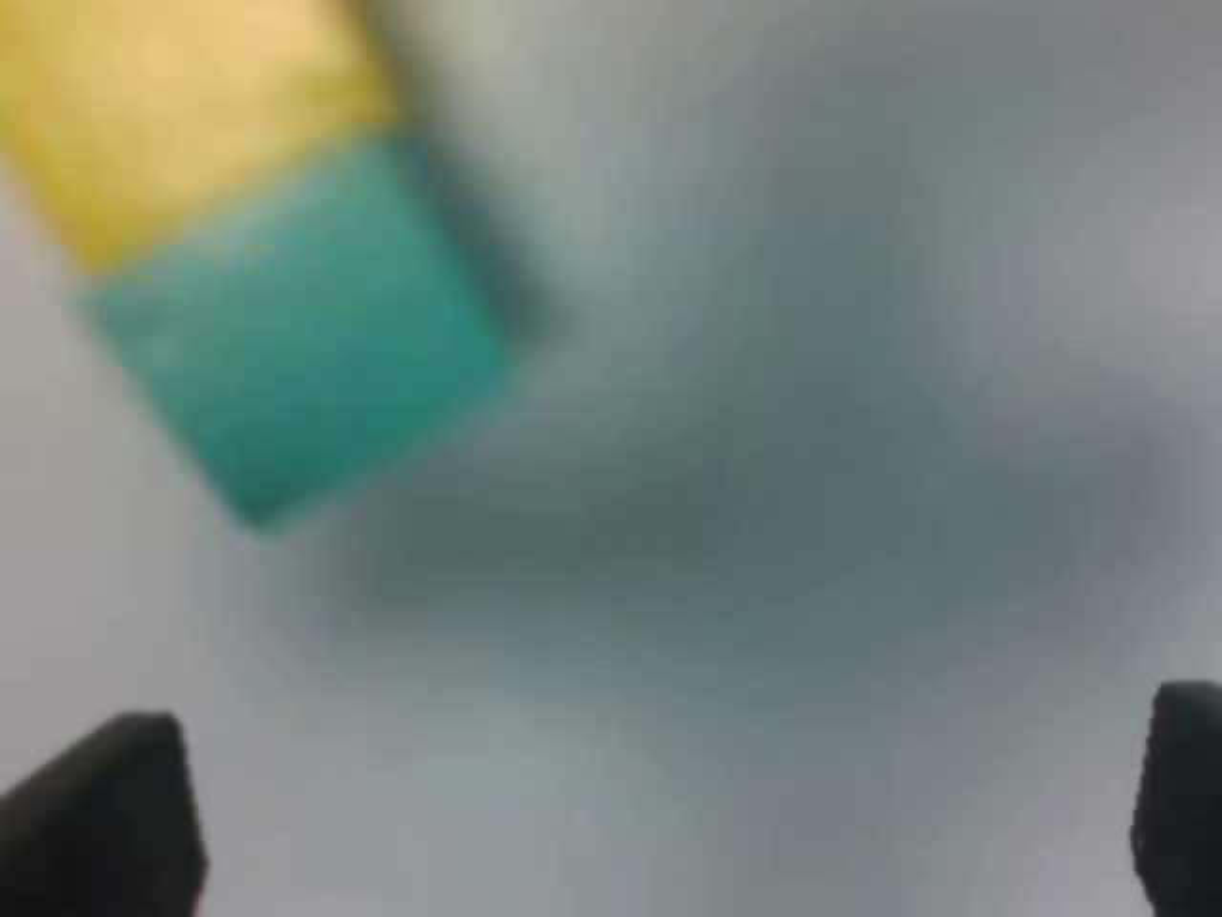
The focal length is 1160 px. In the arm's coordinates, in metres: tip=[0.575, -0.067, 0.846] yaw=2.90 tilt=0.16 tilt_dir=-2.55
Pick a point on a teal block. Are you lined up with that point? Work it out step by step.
Teal block: at (296, 344)
Going straight down, the gripper lands at: (569, 531)
Gap right in the picture ≈ -0.039 m
Gap up in the picture ≈ 0.034 m
Picture right, in the arm's axes = (cos(yaw), sin(yaw)) = (cos(2.90), sin(2.90)) = (-0.971, 0.239)
Picture up, in the arm's axes = (-sin(yaw), cos(yaw)) = (-0.239, -0.971)
Move = gap right × picture right + gap up × picture up = -0.039 × (-0.971, 0.239) + 0.034 × (-0.239, -0.971) = (0.030, -0.042) m
Goal = tip + move = (0.575, -0.067) + (0.030, -0.042) = (0.605, -0.109) m
Length of the move = √(0.030² + (-0.042)²) = 0.052 m
Lined up (within 0.02 m)? 0.052 ≥ 0.02, so no
